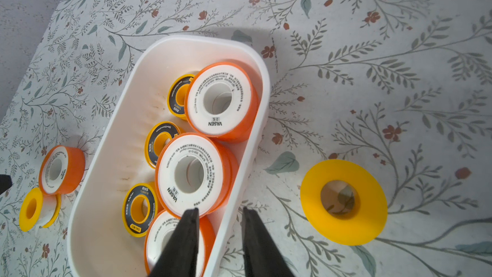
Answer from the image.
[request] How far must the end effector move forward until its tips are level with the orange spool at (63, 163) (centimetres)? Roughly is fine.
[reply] 17 centimetres.
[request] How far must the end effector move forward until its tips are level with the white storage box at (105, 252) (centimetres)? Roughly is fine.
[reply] 6 centimetres.
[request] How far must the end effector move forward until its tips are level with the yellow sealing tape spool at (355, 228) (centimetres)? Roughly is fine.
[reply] 3 centimetres.
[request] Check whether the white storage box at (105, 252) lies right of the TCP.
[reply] No.
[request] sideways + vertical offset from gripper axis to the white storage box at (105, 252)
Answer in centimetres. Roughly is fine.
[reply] 12 centimetres left, 13 centimetres down.
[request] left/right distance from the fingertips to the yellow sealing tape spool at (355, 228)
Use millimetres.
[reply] 100 millimetres right.
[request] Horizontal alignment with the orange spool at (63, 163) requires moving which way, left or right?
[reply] Left.
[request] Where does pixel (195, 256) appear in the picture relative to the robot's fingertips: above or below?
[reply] Below.
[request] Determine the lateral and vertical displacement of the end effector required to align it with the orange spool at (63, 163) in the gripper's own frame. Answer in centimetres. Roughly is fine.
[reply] 25 centimetres left, 11 centimetres down.
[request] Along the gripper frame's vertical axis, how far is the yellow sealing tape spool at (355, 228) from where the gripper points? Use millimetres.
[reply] 47 millimetres down.
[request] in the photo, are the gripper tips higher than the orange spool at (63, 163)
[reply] No.
